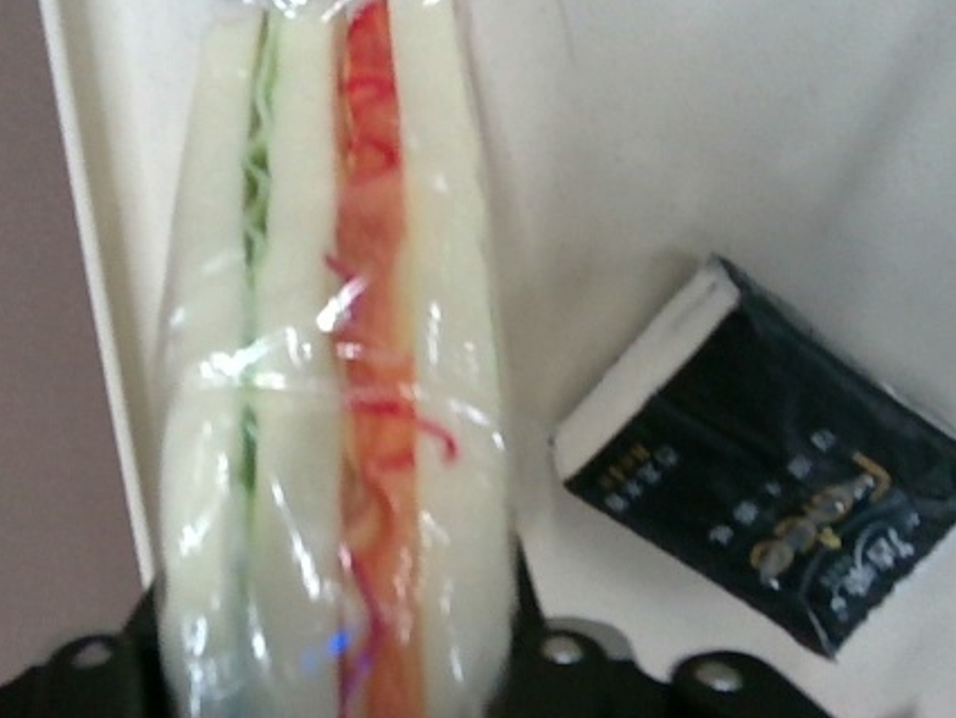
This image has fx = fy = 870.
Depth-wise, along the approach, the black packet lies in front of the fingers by 9 mm.
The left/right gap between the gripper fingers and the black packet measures 78 mm to the right.
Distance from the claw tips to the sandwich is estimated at 49 mm.
